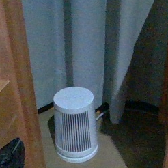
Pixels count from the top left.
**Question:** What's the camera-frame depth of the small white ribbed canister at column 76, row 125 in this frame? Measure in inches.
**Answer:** I'd estimate 30.3 inches.

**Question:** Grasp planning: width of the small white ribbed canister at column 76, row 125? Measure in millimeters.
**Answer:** 122 millimeters

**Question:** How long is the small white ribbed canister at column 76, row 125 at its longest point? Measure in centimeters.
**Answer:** I'd put the small white ribbed canister at column 76, row 125 at 22.9 centimeters.

